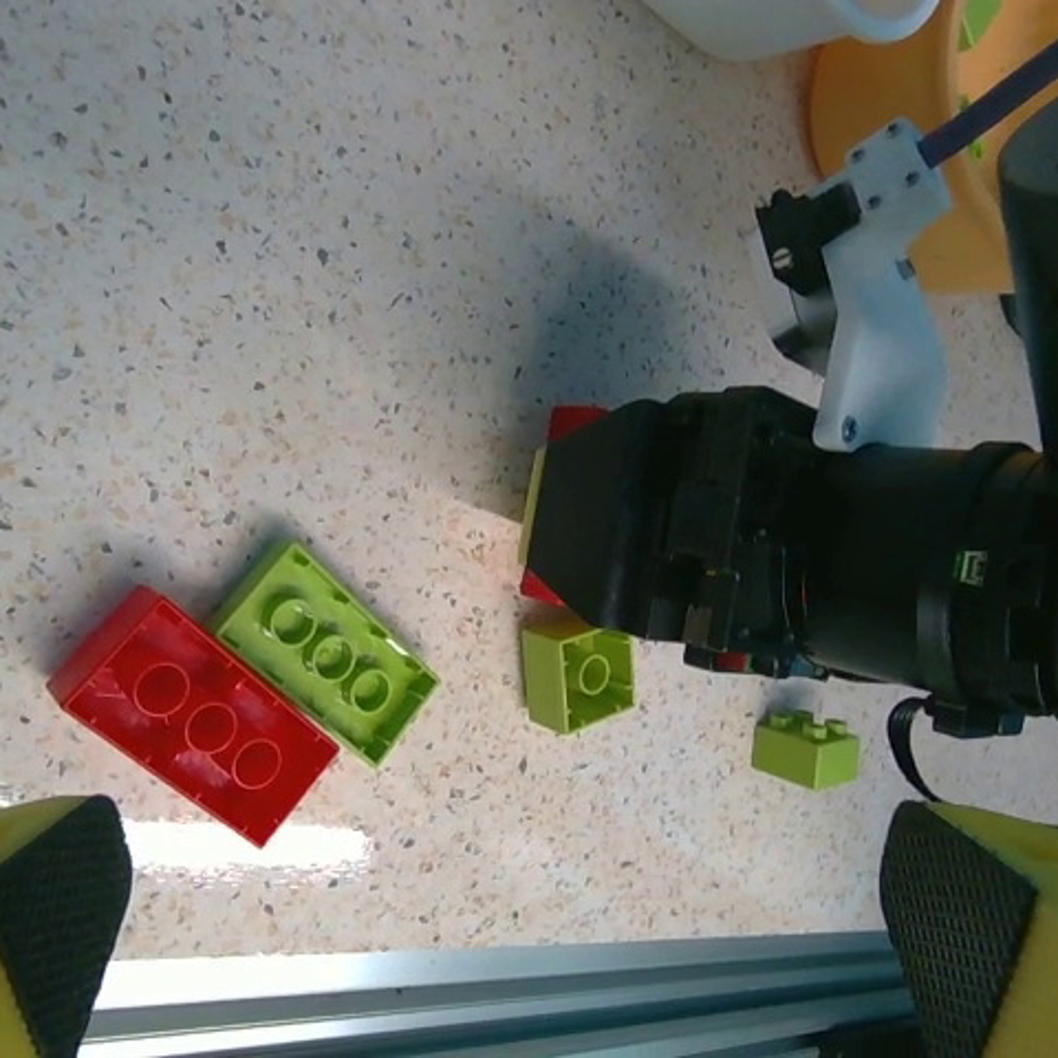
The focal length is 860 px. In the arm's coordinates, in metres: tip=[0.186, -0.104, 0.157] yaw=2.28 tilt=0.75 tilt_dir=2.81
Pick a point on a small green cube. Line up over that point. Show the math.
Small green cube: at (580, 671)
Going straight down, the gripper lands at: (151, 624)
Offset right in the image ≈ 0.132 m
Offset up in the image ≈ -0.035 m
Image right, in the arm's axes = (cos(yaw), sin(yaw)) = (cos(2.28), sin(2.28)) = (-0.651, 0.759)
Image up, in the arm's axes = (-sin(yaw), cos(yaw)) = (-0.759, -0.651)
Move = offset right × image right + offset up × image up = 0.132 × (-0.651, 0.759) + (-0.035) × (-0.759, -0.651) = (-0.059, 0.123) m
New position = tip + move = (0.186, -0.104) + (-0.059, 0.123) = (0.127, 0.019) m
Distance to move = √((-0.059)² + 0.123²) = 0.136 m
Lined up before moving (within 0.02 m)? 0.136 ≥ 0.02, so no
